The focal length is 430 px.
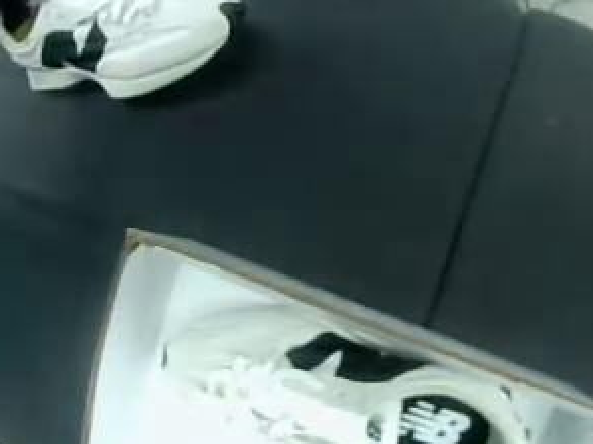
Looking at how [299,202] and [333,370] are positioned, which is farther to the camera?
[299,202]

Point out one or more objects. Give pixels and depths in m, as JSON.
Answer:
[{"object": "shoebox", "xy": [132, 428], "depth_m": 0.363}]

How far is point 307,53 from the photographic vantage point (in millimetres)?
400

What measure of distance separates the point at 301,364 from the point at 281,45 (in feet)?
1.000

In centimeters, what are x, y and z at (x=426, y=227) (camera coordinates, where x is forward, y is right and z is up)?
(35.2, 11.0, -0.3)

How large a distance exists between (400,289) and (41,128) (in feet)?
1.550

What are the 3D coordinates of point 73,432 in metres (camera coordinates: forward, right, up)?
(0.401, -0.271, -0.218)

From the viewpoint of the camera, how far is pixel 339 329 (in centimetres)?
31.5

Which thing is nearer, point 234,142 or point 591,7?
point 234,142

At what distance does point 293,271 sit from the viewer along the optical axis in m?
0.370

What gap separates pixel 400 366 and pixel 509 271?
0.137 meters

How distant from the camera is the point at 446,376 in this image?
0.251 m

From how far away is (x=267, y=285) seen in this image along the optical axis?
277mm

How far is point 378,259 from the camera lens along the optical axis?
1.169 feet

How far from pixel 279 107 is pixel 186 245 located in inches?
6.03

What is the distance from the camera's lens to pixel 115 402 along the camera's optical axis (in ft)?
1.072

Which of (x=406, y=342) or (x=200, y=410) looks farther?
(x=200, y=410)

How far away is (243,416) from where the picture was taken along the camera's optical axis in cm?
28.0
